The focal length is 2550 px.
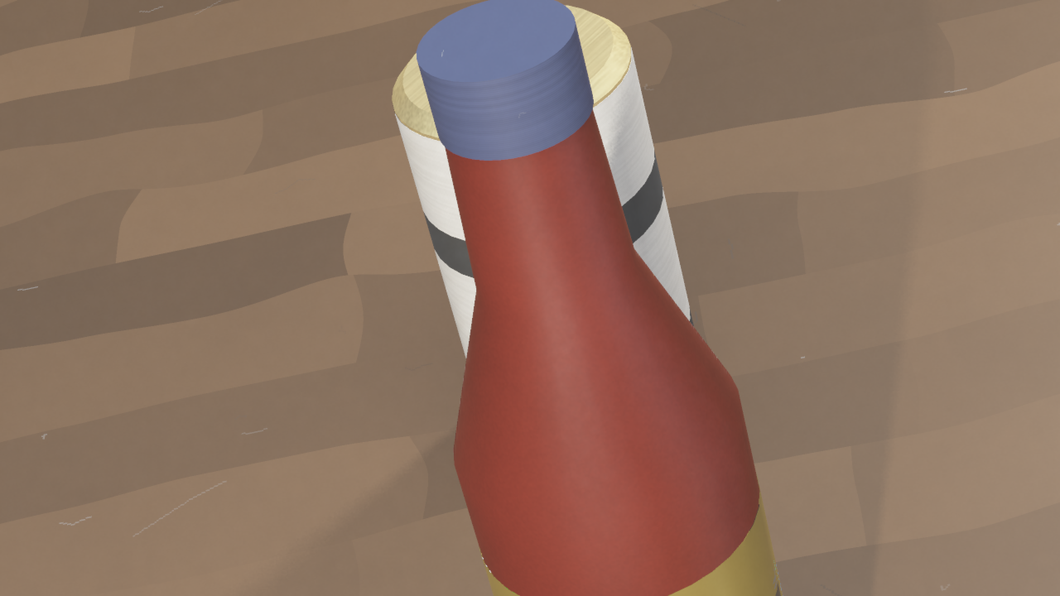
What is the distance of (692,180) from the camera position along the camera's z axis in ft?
2.760

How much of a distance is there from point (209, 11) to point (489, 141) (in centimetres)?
57.3

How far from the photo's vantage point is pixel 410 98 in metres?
0.678

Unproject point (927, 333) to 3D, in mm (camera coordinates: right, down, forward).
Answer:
(117, 10, 748)

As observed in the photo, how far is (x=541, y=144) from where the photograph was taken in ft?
1.524

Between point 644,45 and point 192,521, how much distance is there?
27.0cm

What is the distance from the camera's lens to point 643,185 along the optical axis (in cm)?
68.8

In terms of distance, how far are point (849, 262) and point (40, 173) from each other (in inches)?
12.64

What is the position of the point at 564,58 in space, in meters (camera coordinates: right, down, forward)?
(0.006, -0.043, 0.461)

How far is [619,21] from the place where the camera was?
3.078ft

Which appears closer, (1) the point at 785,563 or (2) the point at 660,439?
(2) the point at 660,439

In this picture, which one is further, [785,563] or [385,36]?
[385,36]

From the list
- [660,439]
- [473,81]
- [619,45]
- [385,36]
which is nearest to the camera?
[473,81]

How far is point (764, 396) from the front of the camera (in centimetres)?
74.1

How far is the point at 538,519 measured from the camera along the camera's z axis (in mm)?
499

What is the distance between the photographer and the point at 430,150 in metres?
0.672

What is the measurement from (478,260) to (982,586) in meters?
0.228

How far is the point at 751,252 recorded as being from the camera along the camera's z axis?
80.1 cm

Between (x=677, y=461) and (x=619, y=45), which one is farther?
(x=619, y=45)

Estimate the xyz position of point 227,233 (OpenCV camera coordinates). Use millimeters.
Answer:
(-104, -22, 878)

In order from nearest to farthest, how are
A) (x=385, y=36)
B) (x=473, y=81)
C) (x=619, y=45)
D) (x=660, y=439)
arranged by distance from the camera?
(x=473, y=81)
(x=660, y=439)
(x=619, y=45)
(x=385, y=36)

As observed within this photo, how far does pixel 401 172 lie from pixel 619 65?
0.224m
